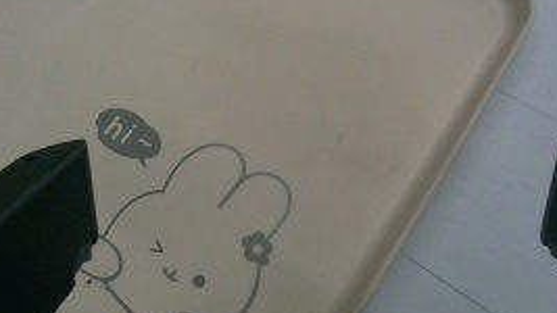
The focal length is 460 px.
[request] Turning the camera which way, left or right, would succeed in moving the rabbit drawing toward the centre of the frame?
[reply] Left.
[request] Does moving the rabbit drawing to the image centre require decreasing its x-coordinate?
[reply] No.
